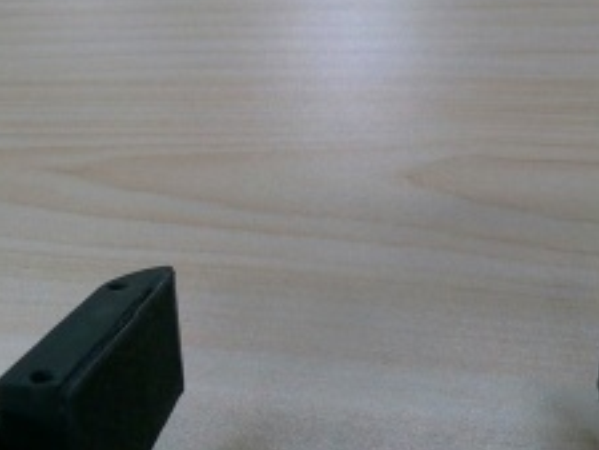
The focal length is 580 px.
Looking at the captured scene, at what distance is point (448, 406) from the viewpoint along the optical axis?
0.365 feet

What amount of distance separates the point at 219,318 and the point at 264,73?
3.41 inches

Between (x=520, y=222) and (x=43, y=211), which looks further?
(x=43, y=211)

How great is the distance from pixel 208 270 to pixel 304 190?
0.107ft

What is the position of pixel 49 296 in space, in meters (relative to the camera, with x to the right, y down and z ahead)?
(-0.060, 0.017, 0.142)

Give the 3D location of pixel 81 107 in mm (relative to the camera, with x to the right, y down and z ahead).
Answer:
(-67, -36, 185)

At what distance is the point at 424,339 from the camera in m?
0.121

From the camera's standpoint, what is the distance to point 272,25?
0.656 ft

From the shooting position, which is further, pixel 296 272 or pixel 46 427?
pixel 296 272

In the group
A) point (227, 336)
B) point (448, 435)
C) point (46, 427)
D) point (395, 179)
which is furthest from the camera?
point (395, 179)

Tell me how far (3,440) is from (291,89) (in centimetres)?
13.3

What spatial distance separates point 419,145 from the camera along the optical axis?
0.156 m

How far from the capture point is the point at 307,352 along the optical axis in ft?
0.403

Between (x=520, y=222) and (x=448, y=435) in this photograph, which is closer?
(x=448, y=435)

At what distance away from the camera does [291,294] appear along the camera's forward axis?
5.22 inches

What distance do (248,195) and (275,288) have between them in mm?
30

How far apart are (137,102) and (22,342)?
8.2 centimetres

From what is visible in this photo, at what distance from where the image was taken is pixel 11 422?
2.57 inches

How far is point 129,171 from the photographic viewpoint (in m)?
0.165

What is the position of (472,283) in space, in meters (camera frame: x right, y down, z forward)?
(0.039, 0.013, 0.128)

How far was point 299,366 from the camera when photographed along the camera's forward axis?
0.397 feet

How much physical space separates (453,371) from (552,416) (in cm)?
2.1

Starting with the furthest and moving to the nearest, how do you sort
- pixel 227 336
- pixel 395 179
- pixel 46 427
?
pixel 395 179, pixel 227 336, pixel 46 427
